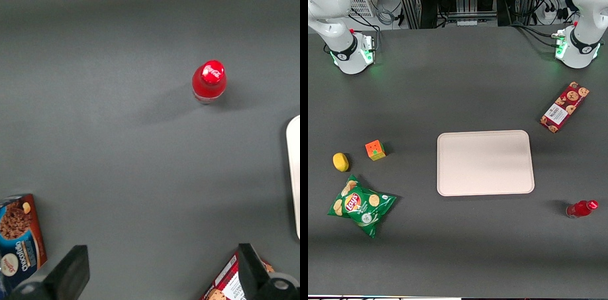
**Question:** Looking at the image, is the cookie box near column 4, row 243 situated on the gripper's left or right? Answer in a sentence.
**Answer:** In the photo, the cookie box near column 4, row 243 is found to the left of the gripper.

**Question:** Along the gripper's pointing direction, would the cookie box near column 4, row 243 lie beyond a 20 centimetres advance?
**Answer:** yes

